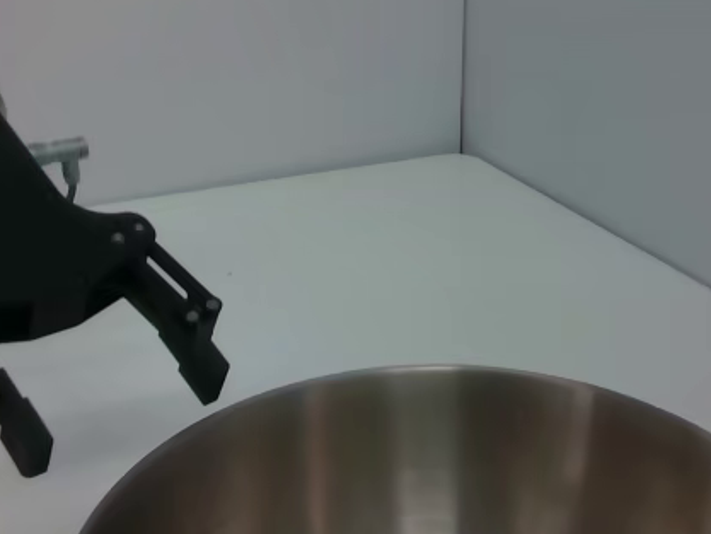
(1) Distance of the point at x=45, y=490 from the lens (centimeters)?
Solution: 48.8 centimeters
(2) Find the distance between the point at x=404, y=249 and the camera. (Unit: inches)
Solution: 29.2 inches
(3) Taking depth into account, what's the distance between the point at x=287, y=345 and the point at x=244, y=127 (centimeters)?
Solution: 31.5 centimeters
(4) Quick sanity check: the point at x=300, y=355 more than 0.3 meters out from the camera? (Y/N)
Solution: Y
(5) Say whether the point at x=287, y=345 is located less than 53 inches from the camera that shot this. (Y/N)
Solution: Y
